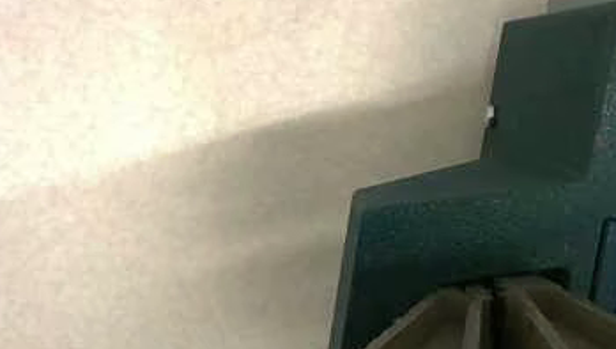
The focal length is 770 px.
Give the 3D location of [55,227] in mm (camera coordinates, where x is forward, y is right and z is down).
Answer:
(196, -59, 13)

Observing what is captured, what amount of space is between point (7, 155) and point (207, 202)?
0.154 ft

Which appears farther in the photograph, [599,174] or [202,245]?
[202,245]

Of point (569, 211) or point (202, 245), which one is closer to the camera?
point (569, 211)

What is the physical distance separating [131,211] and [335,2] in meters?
0.071

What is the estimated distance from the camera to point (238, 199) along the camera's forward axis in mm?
195

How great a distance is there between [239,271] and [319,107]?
1.81 inches

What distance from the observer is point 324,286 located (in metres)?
0.198

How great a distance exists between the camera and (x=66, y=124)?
0.630 feet

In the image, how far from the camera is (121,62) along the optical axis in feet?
0.622

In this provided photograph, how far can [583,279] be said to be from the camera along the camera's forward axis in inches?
4.92

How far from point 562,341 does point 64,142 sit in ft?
0.445

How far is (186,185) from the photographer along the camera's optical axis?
0.195 m

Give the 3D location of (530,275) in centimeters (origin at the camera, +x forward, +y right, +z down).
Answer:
(12.3, 3.7, 1.7)

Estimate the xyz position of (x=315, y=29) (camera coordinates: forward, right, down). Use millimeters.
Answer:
(188, 2, -35)

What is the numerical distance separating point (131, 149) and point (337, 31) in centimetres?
5.7

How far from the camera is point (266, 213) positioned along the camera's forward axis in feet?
0.642

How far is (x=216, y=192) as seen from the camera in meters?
0.195

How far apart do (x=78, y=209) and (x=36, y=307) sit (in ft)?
0.087

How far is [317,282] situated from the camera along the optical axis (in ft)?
0.649

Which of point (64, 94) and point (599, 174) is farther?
point (64, 94)
